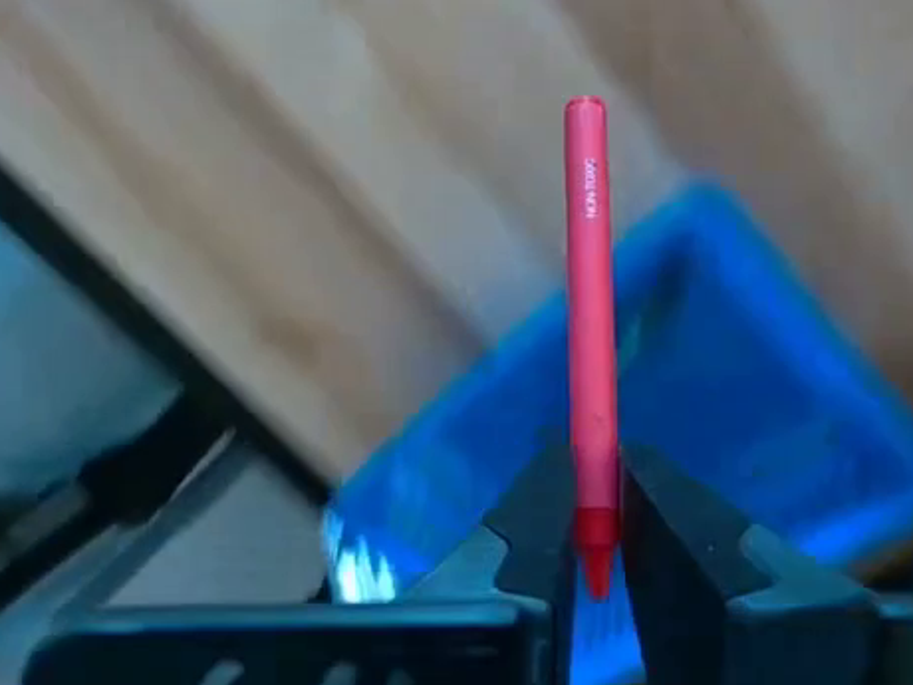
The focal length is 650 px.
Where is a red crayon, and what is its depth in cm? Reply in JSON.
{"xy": [594, 374], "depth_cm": 10.1}
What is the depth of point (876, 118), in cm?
19.2
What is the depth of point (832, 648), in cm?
4.1
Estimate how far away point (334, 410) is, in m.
0.259
